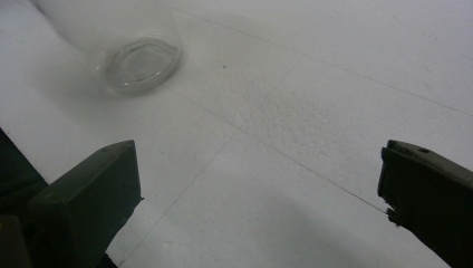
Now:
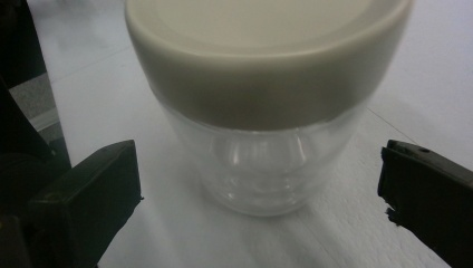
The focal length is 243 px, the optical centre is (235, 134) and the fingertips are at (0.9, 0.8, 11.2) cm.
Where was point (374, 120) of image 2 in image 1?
[220, 31]
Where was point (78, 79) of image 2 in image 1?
out of view
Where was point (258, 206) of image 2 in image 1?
[145, 83]
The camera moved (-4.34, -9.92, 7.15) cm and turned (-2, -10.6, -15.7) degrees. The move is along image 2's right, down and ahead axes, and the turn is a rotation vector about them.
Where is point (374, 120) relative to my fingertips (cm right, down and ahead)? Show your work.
Match in image 1: (220, 31)
Lens distortion: small
Without the rotation = (220, 31) rotated by (2, 10.6, 15.7) degrees = (295, 25)
Disparity in y = 25 - 120 = -95 px
Pixels from centre = 25 - 134 = -109 px
Depth = (focal length * move down - pixels from centre * move ahead) / disparity = (243 * (-9.92) - (-109) * 7.15) / (-95) = (-2410.56 - (-779.35)) / (-95) = -1631.21 / (-95) = 17.2 cm
Right of the camera = (x - centre x) * depth / focal length = (374 - 235) * 17.2 / 243 = 9.8 cm
Down from the camera = (y - centre y) * depth / focal length = (120 - 134) * 17.2 / 243 = -1.0 cm
Offset = (right, down, depth) - fingertips = (9.8, -1.0, 17.2) - (0.9, 0.8, 11.2) = (8.9, -1.8, 6.0) cm
If I closed now, would that point be between the fingertips? no
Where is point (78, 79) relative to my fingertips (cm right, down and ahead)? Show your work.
Match in image 1: out of view, so can't triangulate
Depth ~ 22.8 cm
Right of the camera ~ -14.9 cm
Down from the camera ~ -5.2 cm
Offset = (right, down, depth) - fingertips = (-14.9, -5.2, 22.8) - (0.9, 0.8, 11.2) = (-15.8, -6.0, 11.6) cm
If I closed now, would that point be between the fingertips? no
